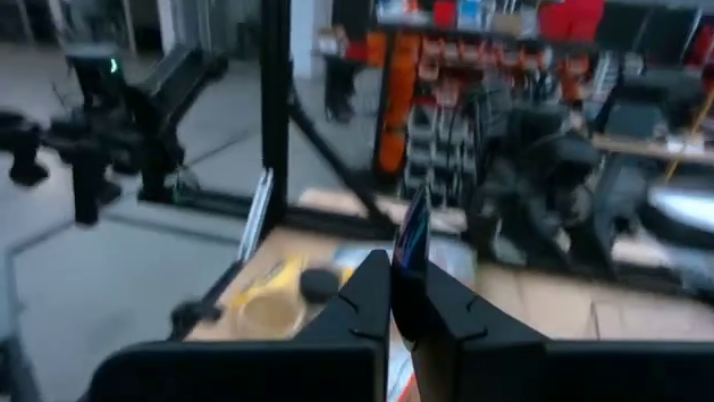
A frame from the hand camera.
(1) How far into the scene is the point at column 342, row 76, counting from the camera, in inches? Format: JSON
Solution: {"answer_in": 115.1}
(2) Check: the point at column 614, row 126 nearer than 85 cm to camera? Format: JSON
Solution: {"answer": false}
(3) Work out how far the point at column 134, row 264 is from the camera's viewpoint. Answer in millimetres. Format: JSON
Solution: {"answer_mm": 1855}
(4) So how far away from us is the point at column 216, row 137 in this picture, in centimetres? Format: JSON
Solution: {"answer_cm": 337.8}
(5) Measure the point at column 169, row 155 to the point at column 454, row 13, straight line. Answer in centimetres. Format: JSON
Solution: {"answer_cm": 163.6}
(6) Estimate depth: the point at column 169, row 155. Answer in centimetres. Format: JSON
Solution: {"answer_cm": 67.4}
